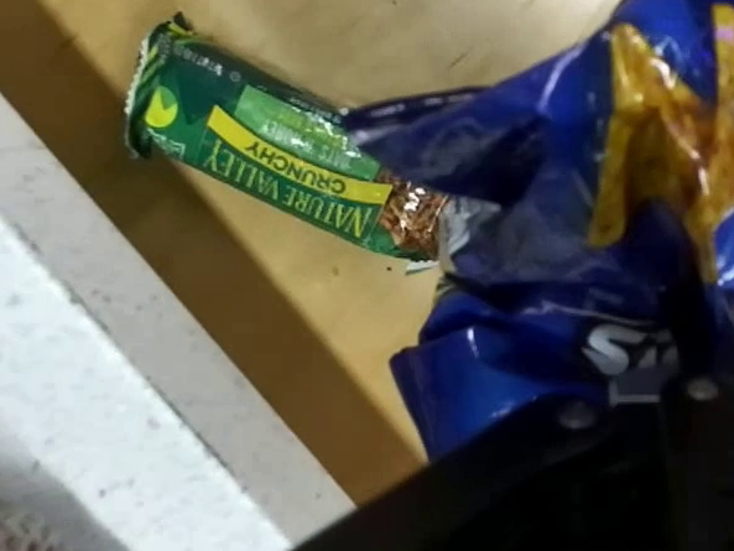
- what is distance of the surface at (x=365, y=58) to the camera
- 341 mm
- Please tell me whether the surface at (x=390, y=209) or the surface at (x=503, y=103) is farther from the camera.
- the surface at (x=390, y=209)
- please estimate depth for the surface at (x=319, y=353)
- 374 mm
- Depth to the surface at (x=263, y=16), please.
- 344 mm
